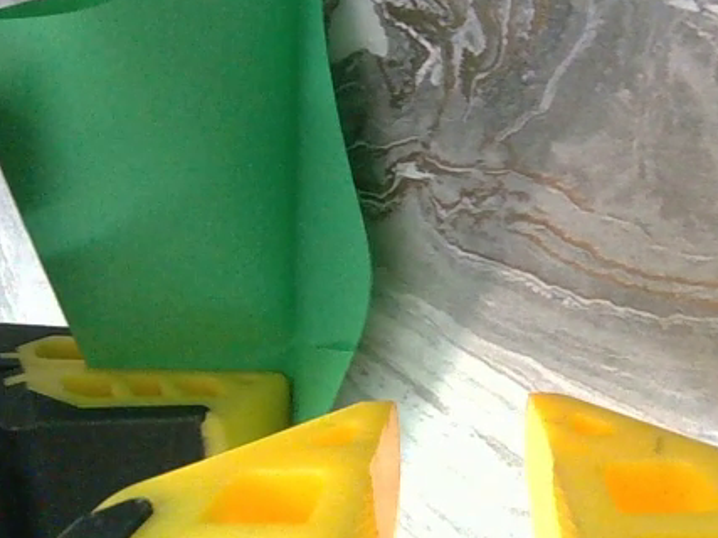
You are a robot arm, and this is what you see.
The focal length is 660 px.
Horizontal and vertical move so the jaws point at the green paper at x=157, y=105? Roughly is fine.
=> Left: 62 mm, then up: 29 mm
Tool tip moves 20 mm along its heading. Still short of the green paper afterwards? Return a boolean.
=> True
